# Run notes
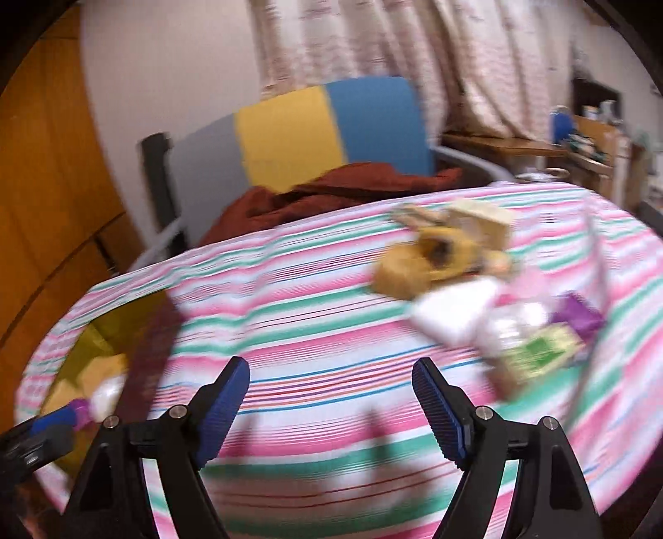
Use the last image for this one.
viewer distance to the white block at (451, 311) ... 20 centimeters
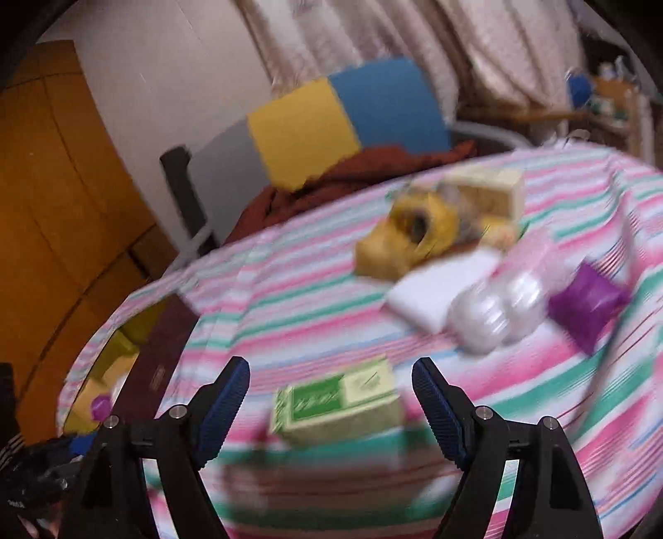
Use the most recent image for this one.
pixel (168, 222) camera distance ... 135 centimeters
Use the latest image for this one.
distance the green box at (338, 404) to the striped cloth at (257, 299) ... 21 centimeters
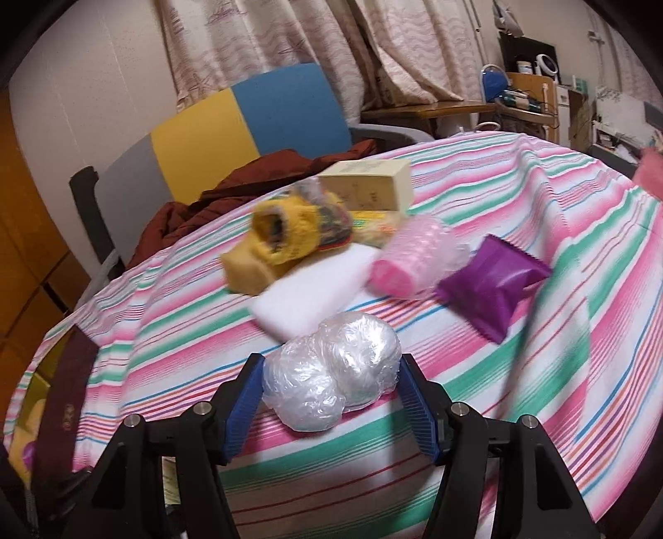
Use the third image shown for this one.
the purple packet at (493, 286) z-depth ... 12 centimeters
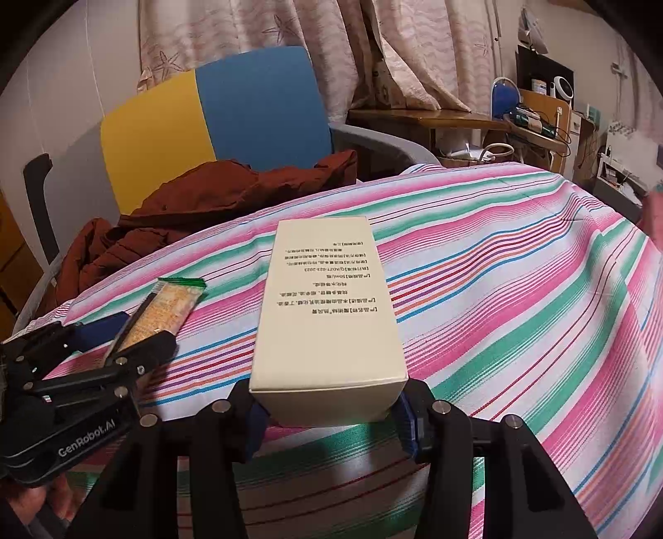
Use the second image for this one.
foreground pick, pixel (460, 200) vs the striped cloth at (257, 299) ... pixel (460, 200)
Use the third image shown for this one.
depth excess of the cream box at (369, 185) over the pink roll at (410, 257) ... 9 centimeters
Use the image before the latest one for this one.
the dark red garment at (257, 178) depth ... 53 centimeters
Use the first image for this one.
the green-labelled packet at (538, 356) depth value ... 13 centimeters
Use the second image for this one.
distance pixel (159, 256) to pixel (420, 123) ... 152 centimeters
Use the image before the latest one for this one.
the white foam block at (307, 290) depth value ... 18 centimeters
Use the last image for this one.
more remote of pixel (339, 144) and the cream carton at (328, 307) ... pixel (339, 144)
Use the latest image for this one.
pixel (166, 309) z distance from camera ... 16 centimeters
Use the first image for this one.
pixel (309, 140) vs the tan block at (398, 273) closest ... the tan block at (398, 273)
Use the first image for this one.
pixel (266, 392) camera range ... 20 centimeters
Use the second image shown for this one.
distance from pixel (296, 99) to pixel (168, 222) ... 110 centimeters
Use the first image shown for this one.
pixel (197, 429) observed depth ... 6 centimeters
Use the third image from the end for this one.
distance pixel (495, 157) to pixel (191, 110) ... 139 centimeters
